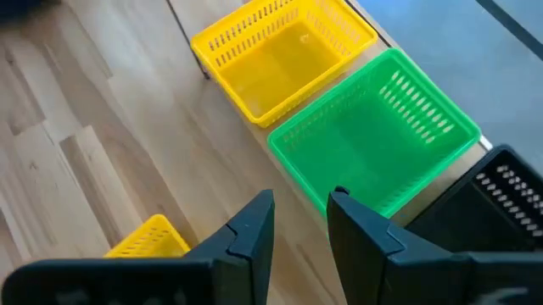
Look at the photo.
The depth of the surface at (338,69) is 29 centimetres.
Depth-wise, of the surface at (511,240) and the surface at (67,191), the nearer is the surface at (511,240).
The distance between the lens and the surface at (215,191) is 33 centimetres.
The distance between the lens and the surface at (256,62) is 37 centimetres.
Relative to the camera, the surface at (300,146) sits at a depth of 31 centimetres.
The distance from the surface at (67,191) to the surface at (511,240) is 49 centimetres.
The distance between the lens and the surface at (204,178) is 34 centimetres.
